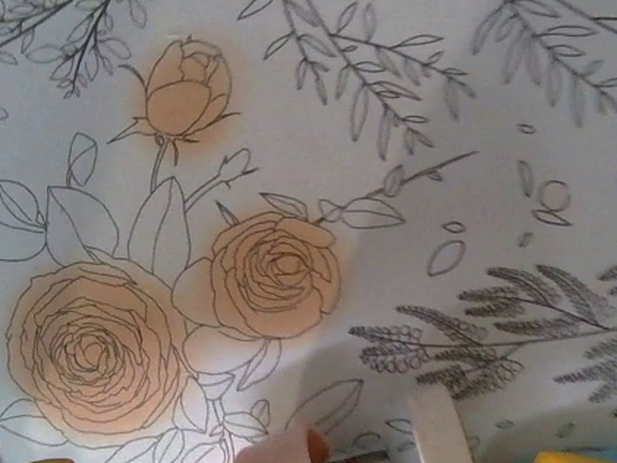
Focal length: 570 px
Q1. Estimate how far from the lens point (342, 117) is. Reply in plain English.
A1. The depth of point (342, 117) is 111mm.

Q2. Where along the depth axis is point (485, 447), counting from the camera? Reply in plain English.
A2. Measured from the camera, point (485, 447) is 117mm away.

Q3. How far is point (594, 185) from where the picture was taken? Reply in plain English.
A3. Along the camera's viewing axis, point (594, 185) is 110mm out.

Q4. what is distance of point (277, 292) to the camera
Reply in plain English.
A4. The distance between the lens and point (277, 292) is 115mm.

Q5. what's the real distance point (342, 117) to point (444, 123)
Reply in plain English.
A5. Point (342, 117) and point (444, 123) sit about 19mm from each other.

